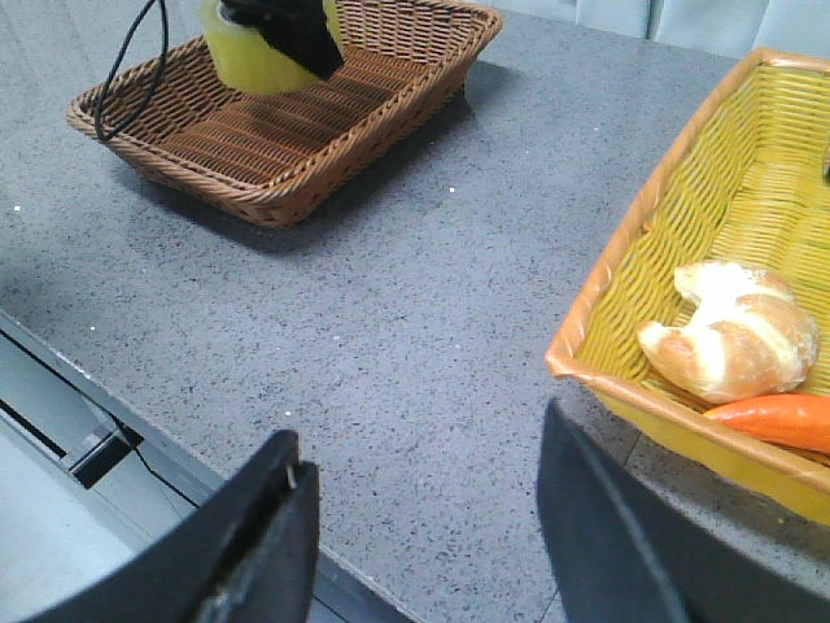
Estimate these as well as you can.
(1) If I slice the image with a vertical cut through the gripper, which piece, left or right, would not contain the croissant?
A. left
B. right
Solution: A
(2) As the wrist camera sees it, which direction, left or right, takes the gripper away from contact with the carrot?
A. right
B. left
Solution: B
